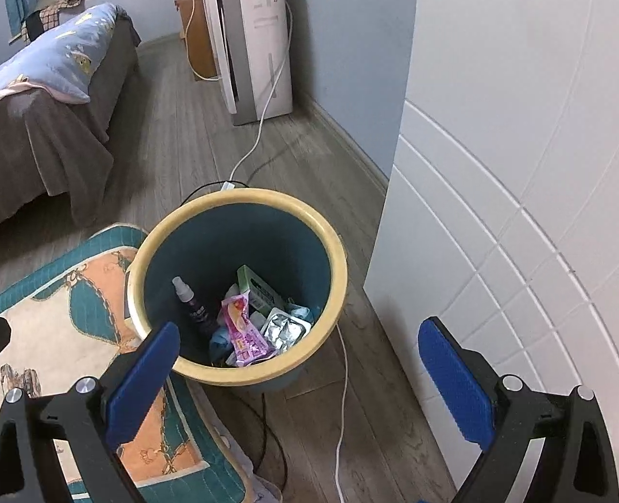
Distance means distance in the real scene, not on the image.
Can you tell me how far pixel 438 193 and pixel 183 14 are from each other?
1535 millimetres

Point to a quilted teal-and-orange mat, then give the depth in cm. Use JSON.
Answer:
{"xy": [75, 311], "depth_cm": 31.8}

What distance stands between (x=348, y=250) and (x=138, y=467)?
22.65 inches

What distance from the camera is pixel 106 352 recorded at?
0.932 feet

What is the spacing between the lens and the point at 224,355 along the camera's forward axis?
1.385 feet

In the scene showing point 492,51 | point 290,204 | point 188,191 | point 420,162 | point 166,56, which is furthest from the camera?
point 166,56

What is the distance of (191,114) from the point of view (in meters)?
1.10

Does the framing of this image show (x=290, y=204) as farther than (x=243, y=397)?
No

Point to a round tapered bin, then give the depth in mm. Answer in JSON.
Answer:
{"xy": [333, 257], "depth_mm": 336}

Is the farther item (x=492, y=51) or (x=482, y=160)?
(x=482, y=160)

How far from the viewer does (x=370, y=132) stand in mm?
686

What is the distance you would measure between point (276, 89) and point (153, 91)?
91.3 cm

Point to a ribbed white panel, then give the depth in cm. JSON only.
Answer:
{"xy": [520, 239], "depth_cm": 19.0}

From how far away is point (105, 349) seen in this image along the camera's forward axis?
0.939ft

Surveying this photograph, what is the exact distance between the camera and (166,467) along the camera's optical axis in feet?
0.70

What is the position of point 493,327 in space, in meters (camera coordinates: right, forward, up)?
(0.179, 0.242, -0.075)

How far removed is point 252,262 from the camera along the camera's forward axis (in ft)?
1.62

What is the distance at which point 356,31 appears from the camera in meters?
0.55

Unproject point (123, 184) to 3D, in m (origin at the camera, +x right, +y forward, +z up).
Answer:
(-0.625, 0.841, 0.221)

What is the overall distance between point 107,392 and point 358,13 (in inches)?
29.15
